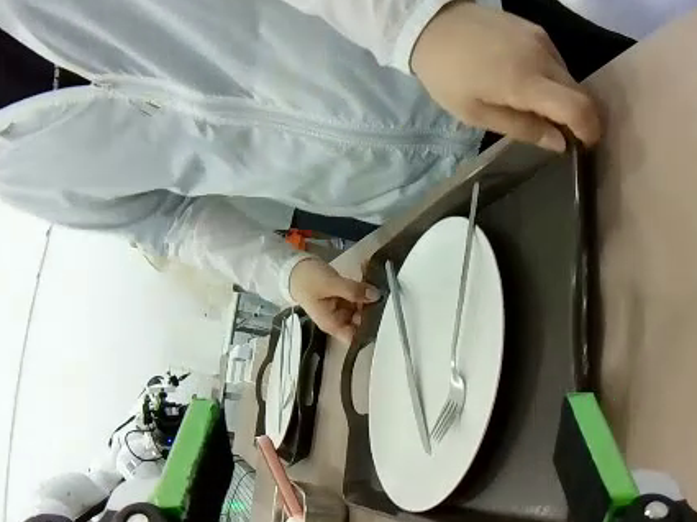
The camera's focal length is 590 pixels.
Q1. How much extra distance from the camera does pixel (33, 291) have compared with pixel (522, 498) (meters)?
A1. 4.33

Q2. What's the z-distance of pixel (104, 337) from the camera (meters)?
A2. 4.84

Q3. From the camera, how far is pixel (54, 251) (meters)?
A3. 4.80

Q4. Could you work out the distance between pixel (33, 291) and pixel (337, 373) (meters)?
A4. 4.72

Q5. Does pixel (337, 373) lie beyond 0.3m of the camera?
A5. Yes.

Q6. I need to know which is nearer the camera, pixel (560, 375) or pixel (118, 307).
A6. pixel (560, 375)

